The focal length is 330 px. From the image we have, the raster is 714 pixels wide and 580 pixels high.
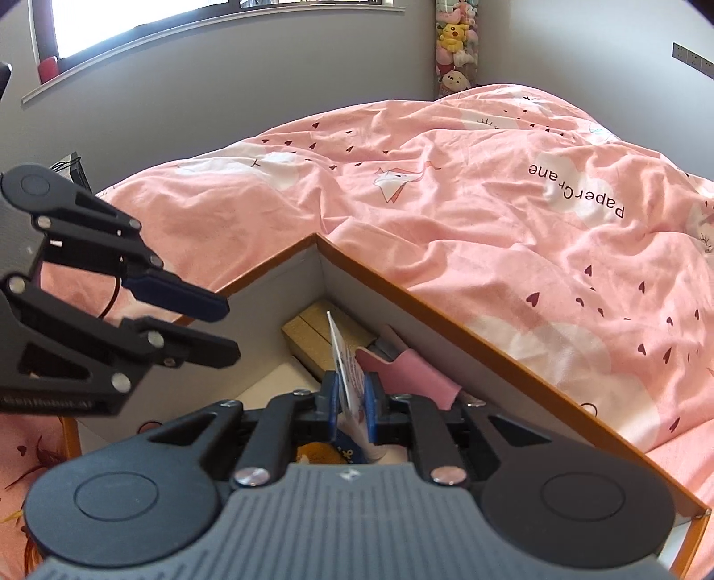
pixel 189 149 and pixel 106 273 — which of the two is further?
pixel 189 149

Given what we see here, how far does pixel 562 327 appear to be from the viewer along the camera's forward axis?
23.1 cm

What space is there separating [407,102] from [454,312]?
1.966 ft

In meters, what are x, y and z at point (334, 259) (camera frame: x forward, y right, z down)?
(0.221, -0.010, -0.027)

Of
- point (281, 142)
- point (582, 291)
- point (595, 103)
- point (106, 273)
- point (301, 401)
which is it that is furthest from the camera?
point (595, 103)

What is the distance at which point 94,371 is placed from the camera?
0.283 ft

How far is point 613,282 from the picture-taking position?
29.7 centimetres

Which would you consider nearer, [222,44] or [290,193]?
[290,193]

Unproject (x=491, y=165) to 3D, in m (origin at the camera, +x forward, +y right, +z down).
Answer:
(0.459, 0.220, -0.210)

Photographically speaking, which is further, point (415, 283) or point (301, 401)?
point (415, 283)

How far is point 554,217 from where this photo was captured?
0.388m

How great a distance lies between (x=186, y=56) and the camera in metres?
0.958

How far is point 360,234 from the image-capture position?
32.4 centimetres

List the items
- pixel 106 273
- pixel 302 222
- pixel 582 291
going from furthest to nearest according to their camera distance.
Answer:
pixel 302 222 → pixel 582 291 → pixel 106 273

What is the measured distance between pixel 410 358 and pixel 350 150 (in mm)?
458

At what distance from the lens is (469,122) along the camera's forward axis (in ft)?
1.968

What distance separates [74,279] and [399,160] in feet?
1.613

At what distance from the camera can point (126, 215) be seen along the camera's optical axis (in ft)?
0.473

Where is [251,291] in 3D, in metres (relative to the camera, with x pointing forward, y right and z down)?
(0.215, -0.065, -0.006)

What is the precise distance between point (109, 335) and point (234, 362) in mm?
68

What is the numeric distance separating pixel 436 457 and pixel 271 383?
20.6 cm

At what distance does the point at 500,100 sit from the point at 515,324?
81.6 cm

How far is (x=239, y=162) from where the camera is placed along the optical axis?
0.422m
